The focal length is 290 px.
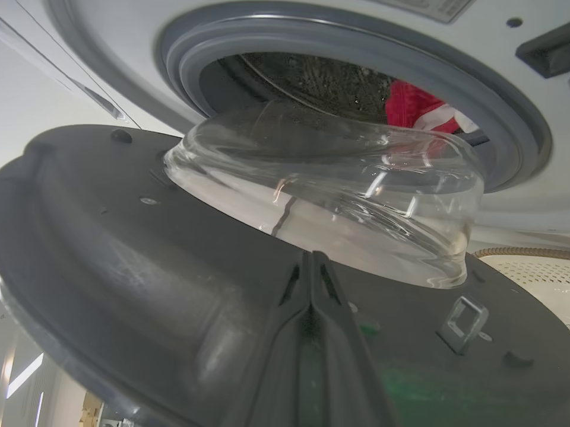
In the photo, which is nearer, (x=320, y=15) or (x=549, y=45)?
(x=549, y=45)

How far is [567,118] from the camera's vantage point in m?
0.131

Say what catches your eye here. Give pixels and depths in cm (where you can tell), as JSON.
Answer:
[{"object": "door latch hook", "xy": [465, 322]}, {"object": "grey gasket", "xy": [515, 112], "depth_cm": 13.8}]

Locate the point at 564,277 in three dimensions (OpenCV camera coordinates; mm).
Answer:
(361, 83, 350)

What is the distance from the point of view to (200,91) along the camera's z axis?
9.67 inches

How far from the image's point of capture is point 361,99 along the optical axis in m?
0.393

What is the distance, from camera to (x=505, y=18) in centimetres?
8.6

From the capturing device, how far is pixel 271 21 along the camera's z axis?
0.128m

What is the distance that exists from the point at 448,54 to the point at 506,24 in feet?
0.089

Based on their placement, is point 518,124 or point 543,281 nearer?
point 518,124

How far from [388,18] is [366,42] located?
1.7 centimetres

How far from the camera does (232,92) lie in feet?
1.023

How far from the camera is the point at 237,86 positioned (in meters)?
0.321

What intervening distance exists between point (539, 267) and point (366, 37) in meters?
0.426

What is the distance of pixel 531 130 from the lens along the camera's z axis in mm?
150

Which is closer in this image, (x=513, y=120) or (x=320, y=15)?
(x=320, y=15)

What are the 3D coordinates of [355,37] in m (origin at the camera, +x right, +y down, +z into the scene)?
(0.030, -0.075, 0.122)
